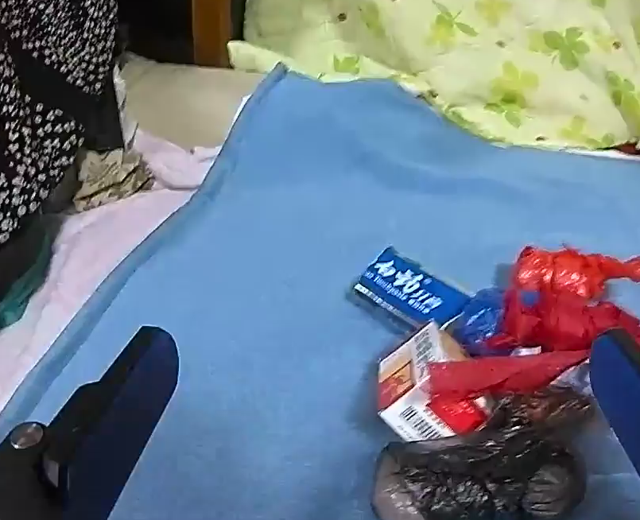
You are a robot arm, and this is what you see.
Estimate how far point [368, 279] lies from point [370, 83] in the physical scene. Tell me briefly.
distance from point [370, 83] to point [368, 279] is roughly 41.0 cm
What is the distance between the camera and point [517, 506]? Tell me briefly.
Point [517, 506] is at a depth of 21.9 cm.
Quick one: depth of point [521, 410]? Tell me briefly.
The distance from the camera to point [521, 410] is 23.6 cm.
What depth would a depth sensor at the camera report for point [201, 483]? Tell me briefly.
The depth at point [201, 483] is 27.4 cm.
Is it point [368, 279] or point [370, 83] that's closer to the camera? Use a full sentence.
Of point [368, 279] and point [370, 83], the shallower in depth is point [368, 279].
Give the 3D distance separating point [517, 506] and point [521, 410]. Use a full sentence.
In the real scene, point [517, 506] and point [521, 410] are separated by 5.4 cm, point to point.
